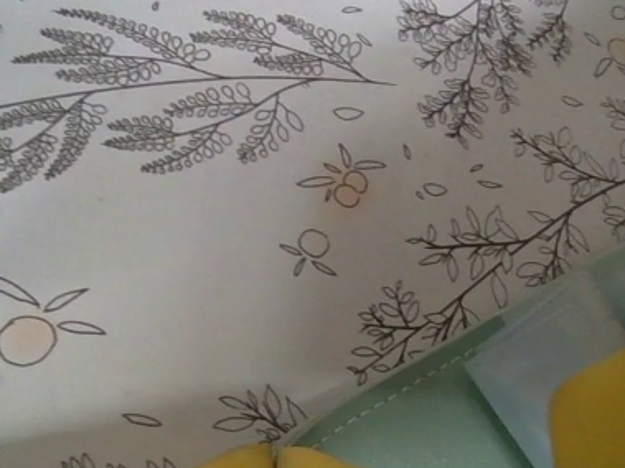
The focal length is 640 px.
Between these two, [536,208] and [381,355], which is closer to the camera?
[381,355]

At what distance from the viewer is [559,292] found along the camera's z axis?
133 mm

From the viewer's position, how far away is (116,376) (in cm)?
9.8

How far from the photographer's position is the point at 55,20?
11.6 centimetres

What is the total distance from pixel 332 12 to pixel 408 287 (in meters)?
0.063

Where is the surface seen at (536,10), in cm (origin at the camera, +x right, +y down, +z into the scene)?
(5.6, -5.7, 16.7)

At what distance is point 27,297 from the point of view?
0.097 metres

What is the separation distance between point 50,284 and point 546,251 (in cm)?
9.9

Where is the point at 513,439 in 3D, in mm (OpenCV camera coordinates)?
(35, 36, 115)

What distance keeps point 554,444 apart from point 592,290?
0.231ft

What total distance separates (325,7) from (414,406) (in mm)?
86

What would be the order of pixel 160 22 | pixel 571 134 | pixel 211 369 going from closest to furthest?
pixel 211 369 < pixel 160 22 < pixel 571 134

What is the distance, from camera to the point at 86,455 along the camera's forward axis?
9.2 centimetres

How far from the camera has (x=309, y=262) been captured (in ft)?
0.385

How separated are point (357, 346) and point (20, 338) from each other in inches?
2.21

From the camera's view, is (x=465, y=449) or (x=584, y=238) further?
(x=584, y=238)

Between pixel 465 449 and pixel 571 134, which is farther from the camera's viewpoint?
pixel 571 134

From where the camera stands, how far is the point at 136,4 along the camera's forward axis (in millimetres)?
124

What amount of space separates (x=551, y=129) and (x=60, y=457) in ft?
0.410

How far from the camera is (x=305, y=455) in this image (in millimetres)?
86

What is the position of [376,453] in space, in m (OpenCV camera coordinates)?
(0.011, 0.037, 0.107)

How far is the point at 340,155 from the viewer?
129 mm

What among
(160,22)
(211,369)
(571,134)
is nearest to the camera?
(211,369)
